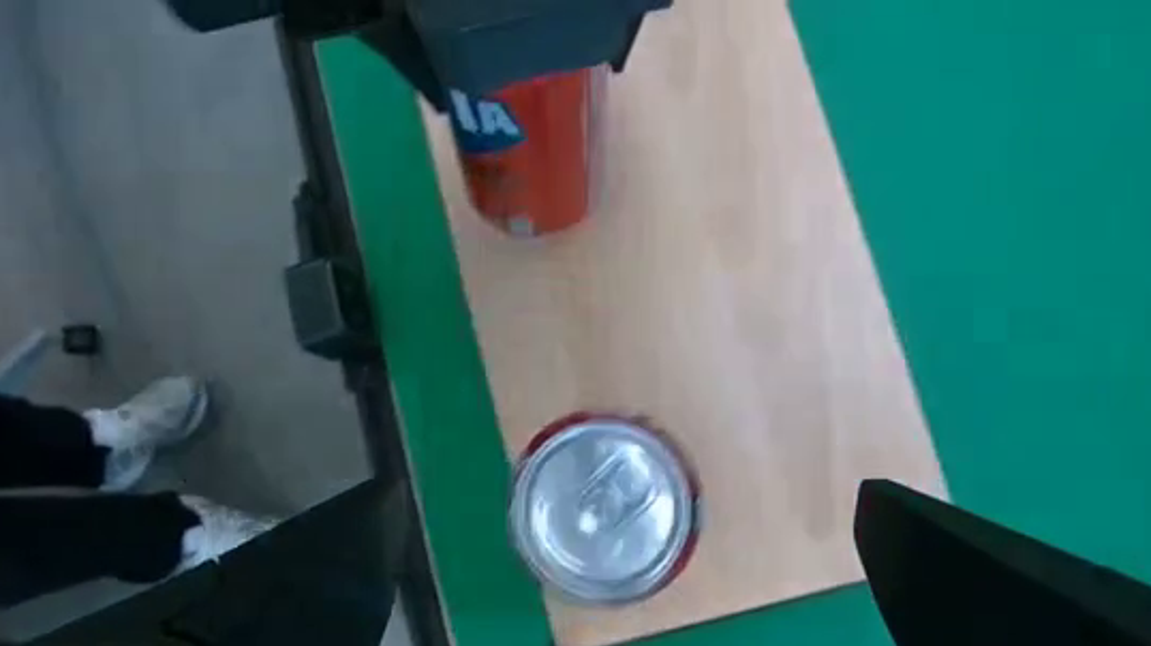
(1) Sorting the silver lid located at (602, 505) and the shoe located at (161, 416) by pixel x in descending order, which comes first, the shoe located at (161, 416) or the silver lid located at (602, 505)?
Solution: the silver lid
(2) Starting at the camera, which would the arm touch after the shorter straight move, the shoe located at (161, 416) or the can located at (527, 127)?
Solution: the can
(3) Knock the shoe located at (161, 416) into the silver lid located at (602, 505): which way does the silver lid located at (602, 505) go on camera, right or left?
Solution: right
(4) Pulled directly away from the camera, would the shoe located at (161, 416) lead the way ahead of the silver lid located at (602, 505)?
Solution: yes
